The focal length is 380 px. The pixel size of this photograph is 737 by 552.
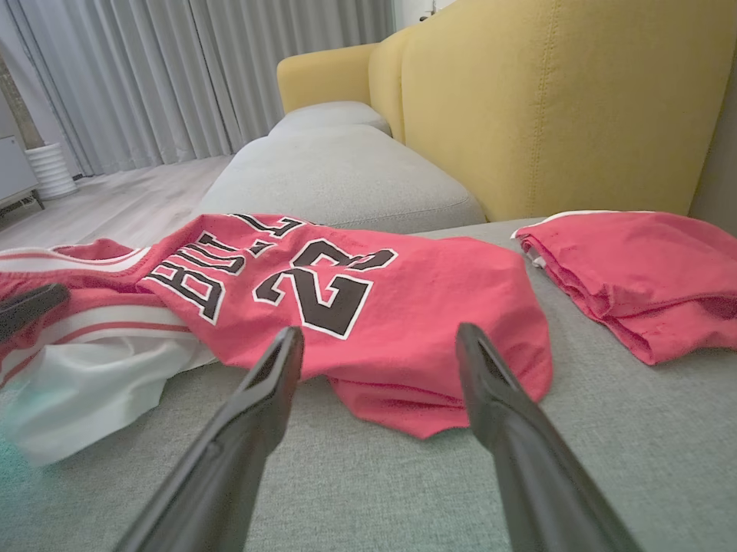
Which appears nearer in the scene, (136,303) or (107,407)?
(107,407)

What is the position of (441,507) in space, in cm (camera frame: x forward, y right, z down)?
(16.7, 3.4, 10.8)

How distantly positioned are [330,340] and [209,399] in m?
0.089

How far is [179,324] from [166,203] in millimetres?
2326

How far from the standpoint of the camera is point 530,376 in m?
0.211

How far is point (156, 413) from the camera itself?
0.748 ft

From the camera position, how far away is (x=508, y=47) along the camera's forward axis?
0.583m

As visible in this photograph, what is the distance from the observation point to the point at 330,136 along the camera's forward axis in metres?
1.238

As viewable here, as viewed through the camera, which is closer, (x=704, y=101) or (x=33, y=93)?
(x=704, y=101)

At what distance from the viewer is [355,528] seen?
163mm

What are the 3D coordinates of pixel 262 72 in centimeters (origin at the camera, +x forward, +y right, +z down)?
(333.5, -89.9, -172.1)

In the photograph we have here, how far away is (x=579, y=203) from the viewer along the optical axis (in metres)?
0.585

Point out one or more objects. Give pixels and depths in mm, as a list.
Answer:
- mustard-yellow upholstered backrest [558, 100]: 533 mm

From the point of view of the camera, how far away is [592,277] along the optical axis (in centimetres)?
26.7

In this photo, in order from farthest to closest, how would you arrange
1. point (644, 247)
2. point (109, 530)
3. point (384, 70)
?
1. point (384, 70)
2. point (644, 247)
3. point (109, 530)

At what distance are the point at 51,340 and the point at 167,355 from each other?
62 millimetres

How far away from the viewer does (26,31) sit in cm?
302.4

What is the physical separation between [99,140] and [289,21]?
1.952 meters
